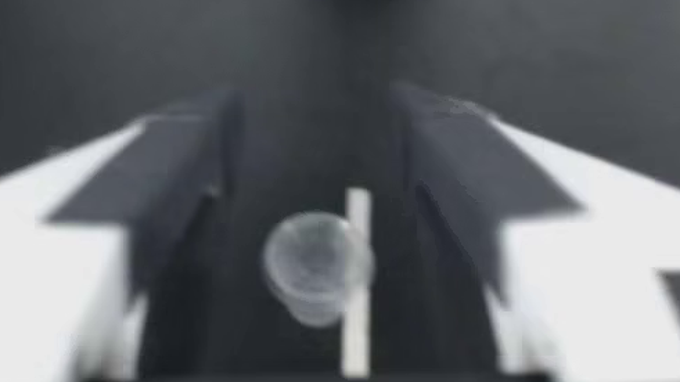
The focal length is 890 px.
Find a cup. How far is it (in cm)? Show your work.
Pixel: (317, 265)
Opposite edges: (280, 301), (353, 227)
Apparent size = sqrt((353 - 280)^2 + (301 - 227)^2) = 104 px
Actual size: about 4.3 cm
Depth = focal length * actual size / apparent size = 890 * 4.3 / 104 = 36.8 cm
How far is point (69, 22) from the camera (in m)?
0.53
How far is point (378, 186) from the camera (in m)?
0.44
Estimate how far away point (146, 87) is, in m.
0.49
